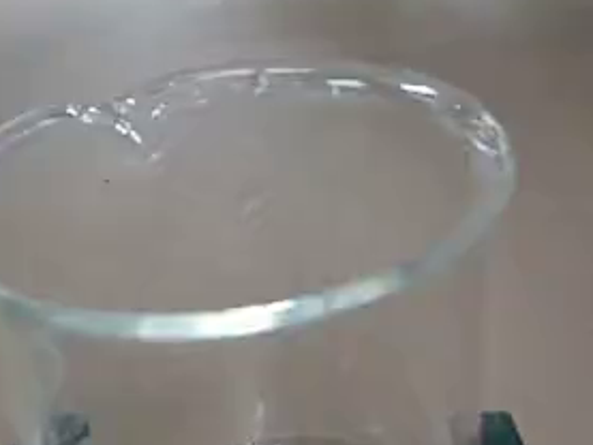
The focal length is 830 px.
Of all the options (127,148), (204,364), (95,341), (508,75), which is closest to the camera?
(95,341)

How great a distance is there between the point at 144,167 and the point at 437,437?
0.076m

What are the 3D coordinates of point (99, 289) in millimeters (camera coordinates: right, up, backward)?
(-39, -13, -166)

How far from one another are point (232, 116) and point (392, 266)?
4.3cm

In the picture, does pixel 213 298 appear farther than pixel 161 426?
Yes

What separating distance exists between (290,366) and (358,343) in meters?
0.012

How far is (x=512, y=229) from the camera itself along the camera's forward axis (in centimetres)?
27.2

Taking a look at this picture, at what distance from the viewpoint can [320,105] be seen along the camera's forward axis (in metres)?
0.162

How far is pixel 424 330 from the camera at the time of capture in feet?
0.462

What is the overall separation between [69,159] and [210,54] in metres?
0.332

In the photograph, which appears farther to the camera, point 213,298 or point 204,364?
point 213,298

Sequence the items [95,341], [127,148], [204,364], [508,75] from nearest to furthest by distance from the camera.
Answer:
[95,341]
[204,364]
[127,148]
[508,75]

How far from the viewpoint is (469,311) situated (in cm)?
14.5

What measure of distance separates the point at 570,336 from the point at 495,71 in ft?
0.664

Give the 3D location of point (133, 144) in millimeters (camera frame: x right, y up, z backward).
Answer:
(-32, 16, -165)

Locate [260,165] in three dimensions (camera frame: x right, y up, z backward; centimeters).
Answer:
(-0.7, 1.2, -16.8)

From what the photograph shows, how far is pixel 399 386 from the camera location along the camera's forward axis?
14.5cm

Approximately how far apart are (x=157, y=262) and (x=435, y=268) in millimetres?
64

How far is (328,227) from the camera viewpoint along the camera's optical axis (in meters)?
0.168

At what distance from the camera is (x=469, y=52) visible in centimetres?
42.4

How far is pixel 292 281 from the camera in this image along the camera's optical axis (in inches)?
6.91

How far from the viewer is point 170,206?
17.0 cm
